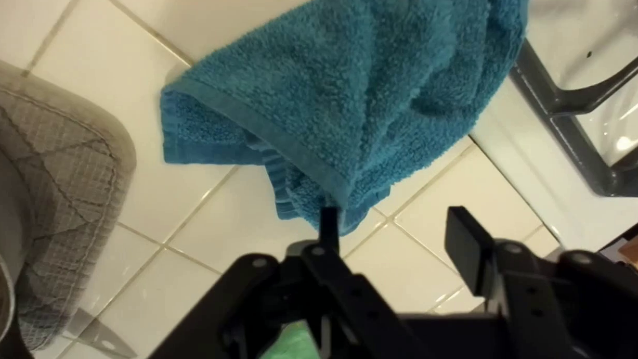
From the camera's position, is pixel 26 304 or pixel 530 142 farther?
pixel 530 142

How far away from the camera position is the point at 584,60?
265 millimetres

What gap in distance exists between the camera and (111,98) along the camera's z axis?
0.206 meters

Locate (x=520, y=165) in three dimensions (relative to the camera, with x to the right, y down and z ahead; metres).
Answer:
(0.148, -0.010, 0.278)

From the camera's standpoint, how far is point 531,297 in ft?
0.302

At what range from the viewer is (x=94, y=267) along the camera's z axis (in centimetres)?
24.0

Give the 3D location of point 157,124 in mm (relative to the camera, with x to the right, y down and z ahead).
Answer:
(-90, -31, 216)

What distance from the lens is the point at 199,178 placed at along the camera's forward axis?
0.771ft

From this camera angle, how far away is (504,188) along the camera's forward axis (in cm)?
28.4

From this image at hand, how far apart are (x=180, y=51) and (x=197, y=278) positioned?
154mm

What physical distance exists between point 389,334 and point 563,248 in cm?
32.0

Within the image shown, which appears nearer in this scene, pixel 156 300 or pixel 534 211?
pixel 156 300

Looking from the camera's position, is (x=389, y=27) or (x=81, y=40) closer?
(x=389, y=27)

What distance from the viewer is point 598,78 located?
0.274 m

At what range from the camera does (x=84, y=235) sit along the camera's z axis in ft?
0.731

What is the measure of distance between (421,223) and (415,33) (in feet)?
0.527

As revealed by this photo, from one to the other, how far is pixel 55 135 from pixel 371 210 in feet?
0.635

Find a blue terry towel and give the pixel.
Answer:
[343, 98]
